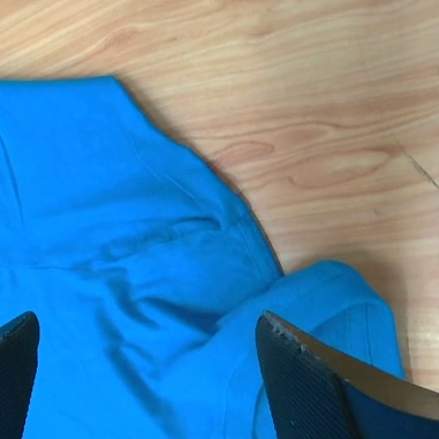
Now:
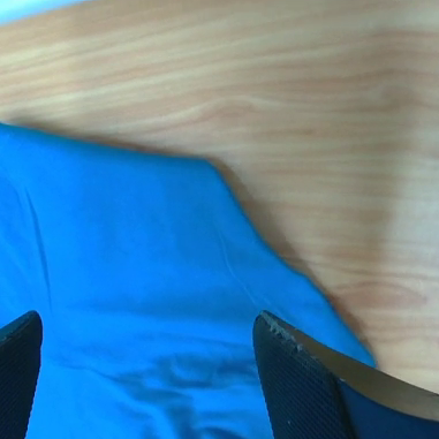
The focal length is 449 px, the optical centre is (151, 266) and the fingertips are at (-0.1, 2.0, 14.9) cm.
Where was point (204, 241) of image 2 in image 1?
[118, 139]
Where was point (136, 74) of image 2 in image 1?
[61, 25]
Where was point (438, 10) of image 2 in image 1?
out of view
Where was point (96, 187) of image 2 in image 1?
[42, 113]
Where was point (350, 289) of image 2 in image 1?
[222, 153]
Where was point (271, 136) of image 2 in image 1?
[151, 48]
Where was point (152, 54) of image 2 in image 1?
[69, 8]
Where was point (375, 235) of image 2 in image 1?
[229, 105]
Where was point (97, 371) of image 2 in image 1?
[59, 267]
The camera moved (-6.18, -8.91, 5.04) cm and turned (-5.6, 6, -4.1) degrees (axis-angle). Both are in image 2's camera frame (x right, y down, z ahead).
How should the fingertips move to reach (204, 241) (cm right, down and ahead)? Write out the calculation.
Match in image 1: (118, 139)
Lens distortion: small
Without the rotation = (118, 139) rotated by (5.6, -6, 4.1) degrees = (80, 84)
Parallax in y = 84 - 241 = -157 px
Pixels from centre = 84 - 266 = -182 px
Depth = (focal length * move down - pixels from centre * move ahead) / parallax = (449 * (-8.91) - (-182) * 5.04) / (-157) = (-4000.59 - (-917.28)) / (-157) = -3083.31 / (-157) = 19.6 cm
Right of the camera = (x - centre x) * depth / focal length = (204 - 151) * 19.6 / 449 = 2.3 cm
Down from the camera = (y - centre y) * depth / focal length = (241 - 266) * 19.6 / 449 = -1.1 cm
From the fingertips = (right, down, depth) - fingertips = (2.3, -1.1, 19.6) - (-0.1, 2.0, 14.9) = (2.4, -3.1, 4.7) cm
Is that point where the fingertips would close? no
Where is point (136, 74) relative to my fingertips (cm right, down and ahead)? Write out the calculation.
Match in image 1: (61, 25)
Lens distortion: small
Without the rotation = (61, 25) rotated by (5.6, -6, 4.1) degrees = (24, -51)
Parallax in y = -51 - 74 = -125 px
Pixels from centre = -51 - 266 = -317 px
Depth = (focal length * move down - pixels from centre * move ahead) / parallax = (449 * (-8.91) - (-317) * 5.04) / (-125) = (-4000.59 - (-1597.68)) / (-125) = -2402.91 / (-125) = 19.2 cm
Right of the camera = (x - centre x) * depth / focal length = (136 - 151) * 19.2 / 449 = -0.6 cm
Down from the camera = (y - centre y) * depth / focal length = (74 - 266) * 19.2 / 449 = -8.2 cm
From the fingertips = (right, down, depth) - fingertips = (-0.6, -8.2, 19.2) - (-0.1, 2.0, 14.9) = (-0.5, -10.2, 4.3) cm
Is that point where the fingertips would close? no
